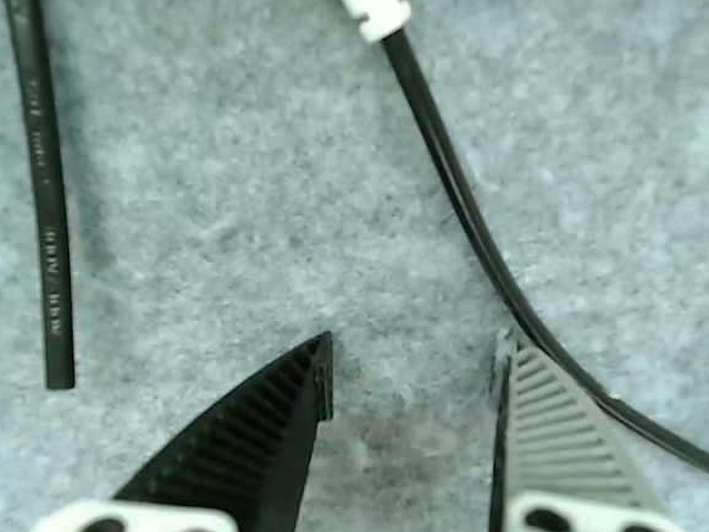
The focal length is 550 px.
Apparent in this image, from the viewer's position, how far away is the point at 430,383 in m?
0.13

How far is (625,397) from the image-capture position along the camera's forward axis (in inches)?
4.96

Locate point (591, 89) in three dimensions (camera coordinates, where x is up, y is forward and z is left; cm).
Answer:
(3.1, 9.8, -4.2)

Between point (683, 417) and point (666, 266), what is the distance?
41 mm

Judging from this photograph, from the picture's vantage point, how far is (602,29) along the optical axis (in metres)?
0.09

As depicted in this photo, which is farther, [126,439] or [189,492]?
[126,439]

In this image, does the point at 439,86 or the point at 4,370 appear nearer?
the point at 439,86

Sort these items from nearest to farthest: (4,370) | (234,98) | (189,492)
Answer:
1. (189,492)
2. (234,98)
3. (4,370)

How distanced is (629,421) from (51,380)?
0.412 ft

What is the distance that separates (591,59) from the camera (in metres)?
0.10

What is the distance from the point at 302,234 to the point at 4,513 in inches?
4.62

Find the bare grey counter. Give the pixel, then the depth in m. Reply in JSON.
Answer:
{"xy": [217, 126], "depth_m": 0.103}

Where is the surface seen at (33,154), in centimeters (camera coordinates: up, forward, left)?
(2.0, 9.9, 5.7)

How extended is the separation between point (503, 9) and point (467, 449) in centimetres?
9.8

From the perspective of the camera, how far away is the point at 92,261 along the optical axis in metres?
0.12

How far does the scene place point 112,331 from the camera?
123 millimetres

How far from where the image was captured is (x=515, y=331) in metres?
0.12

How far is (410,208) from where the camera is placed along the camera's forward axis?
4.27 inches

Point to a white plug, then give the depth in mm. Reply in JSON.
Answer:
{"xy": [371, 4], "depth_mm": 86}
